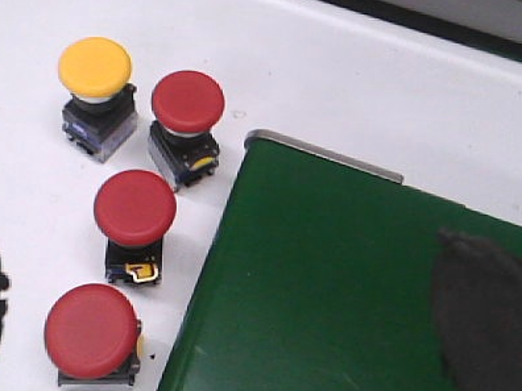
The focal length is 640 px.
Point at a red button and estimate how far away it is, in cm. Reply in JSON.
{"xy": [91, 324], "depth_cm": 26.8}
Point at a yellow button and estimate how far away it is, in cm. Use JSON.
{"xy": [94, 67], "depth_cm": 33.3}
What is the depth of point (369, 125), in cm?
41.8
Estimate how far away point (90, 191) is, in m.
0.378
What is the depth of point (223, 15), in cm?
45.4
